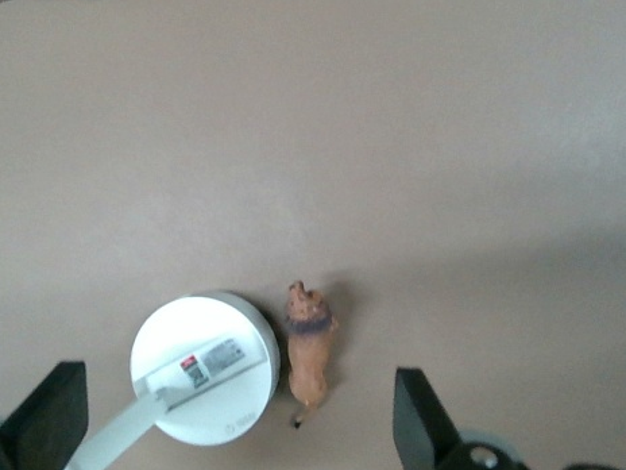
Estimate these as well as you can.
The lion statue is approximately 1.3 in in width.
The white disc has a depth from the camera of 16.7 in.
